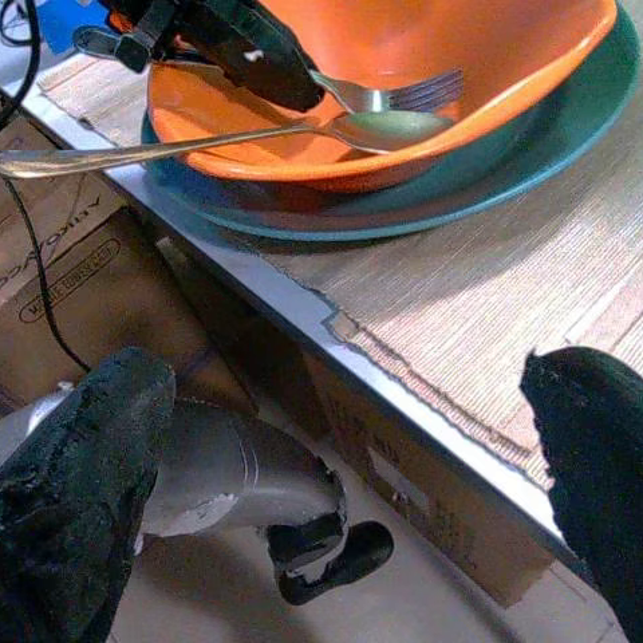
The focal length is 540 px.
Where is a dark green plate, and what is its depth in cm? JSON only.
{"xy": [541, 141], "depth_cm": 21.9}
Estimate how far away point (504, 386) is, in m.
0.187
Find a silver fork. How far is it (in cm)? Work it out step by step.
Location: (440, 90)
Endpoints: (328, 91), (461, 91)
Size in pixels = 461 - 328 = 133 px
Real size: about 6.4 cm
Distance from the camera = focal length * real size / size in pixels = 540 * 6.4 / 133 = 26.0 cm
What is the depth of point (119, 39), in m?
0.242
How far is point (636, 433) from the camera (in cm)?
7.0
